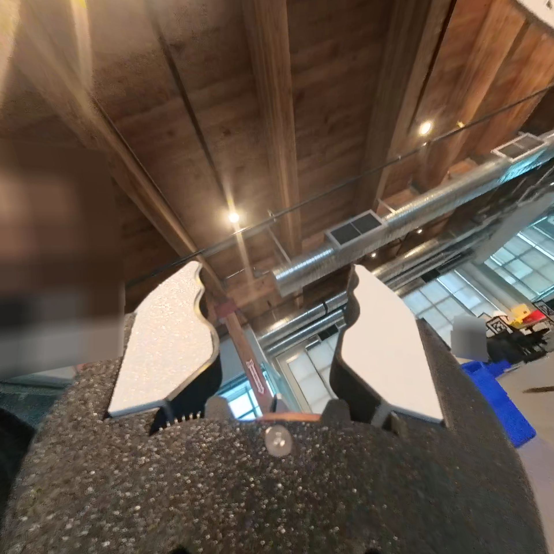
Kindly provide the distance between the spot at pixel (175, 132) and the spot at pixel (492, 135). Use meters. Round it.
4.77 m
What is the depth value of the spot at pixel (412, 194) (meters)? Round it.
I'd say 3.97 m.
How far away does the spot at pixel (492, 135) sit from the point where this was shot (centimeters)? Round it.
Somewhere near 371 cm.
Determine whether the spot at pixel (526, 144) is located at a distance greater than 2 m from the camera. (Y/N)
Y.
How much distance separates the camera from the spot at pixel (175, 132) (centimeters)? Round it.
186 cm, roughly.
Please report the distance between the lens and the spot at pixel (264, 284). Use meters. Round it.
It's roughly 3.52 m from the lens.
